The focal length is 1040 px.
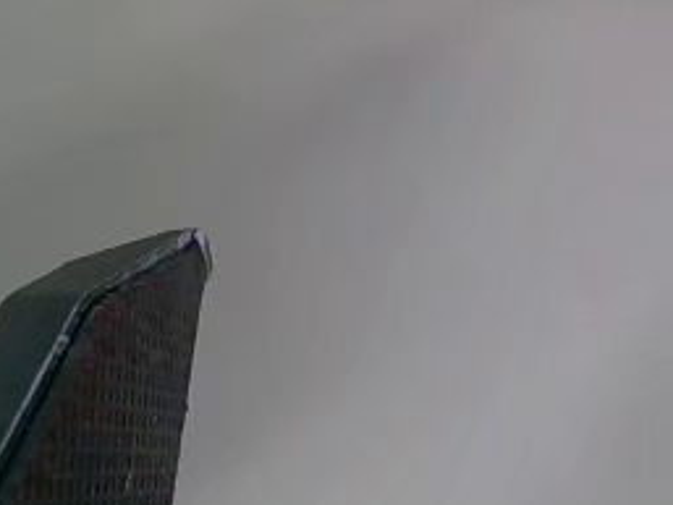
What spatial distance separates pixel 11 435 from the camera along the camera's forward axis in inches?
2.61

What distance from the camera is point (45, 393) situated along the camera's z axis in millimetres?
70

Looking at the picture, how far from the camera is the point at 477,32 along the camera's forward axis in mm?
252

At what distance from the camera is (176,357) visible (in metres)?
0.093

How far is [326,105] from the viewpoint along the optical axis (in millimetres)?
238
